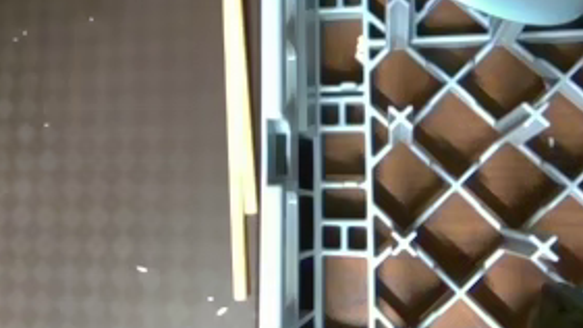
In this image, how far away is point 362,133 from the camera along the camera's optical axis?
15.05 inches

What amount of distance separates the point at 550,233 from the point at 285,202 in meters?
0.15

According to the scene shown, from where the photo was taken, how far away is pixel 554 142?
14.62 inches

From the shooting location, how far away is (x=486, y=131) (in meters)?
0.38

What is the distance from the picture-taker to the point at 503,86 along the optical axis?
377mm

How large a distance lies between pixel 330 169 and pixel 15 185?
0.20 metres

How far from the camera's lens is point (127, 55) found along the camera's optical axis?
41.3 cm

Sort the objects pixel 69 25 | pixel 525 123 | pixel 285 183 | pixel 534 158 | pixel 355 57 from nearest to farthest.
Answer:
1. pixel 285 183
2. pixel 525 123
3. pixel 534 158
4. pixel 355 57
5. pixel 69 25

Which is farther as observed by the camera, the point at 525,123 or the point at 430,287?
the point at 430,287

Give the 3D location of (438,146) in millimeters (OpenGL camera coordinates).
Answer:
(77, 11, -380)

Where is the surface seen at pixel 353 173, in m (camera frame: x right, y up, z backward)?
(0.033, -0.004, -0.385)

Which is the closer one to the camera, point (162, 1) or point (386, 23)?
point (386, 23)

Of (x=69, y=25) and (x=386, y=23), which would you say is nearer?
(x=386, y=23)

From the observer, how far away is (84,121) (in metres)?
0.41

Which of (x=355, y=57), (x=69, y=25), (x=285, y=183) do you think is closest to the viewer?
(x=285, y=183)

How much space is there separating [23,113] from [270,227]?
217 millimetres

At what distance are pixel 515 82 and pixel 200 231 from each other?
7.56 inches

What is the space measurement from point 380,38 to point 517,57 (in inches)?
2.77

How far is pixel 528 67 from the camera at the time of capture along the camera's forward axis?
0.37 meters

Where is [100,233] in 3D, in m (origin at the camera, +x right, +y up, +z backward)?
(-0.118, -0.043, -0.408)

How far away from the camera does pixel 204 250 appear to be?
15.64 inches

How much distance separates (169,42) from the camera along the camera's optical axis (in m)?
0.41

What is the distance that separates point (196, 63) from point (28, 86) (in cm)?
11.7
